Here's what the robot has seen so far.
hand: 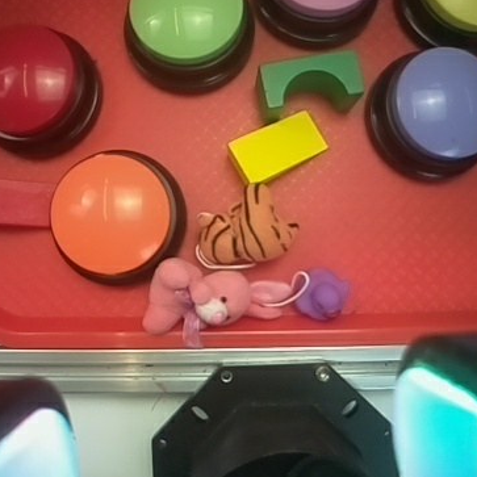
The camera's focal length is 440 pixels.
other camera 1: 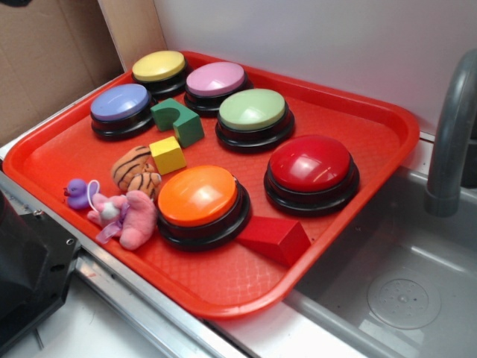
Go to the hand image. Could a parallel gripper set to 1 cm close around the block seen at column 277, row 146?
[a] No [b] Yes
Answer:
[a]
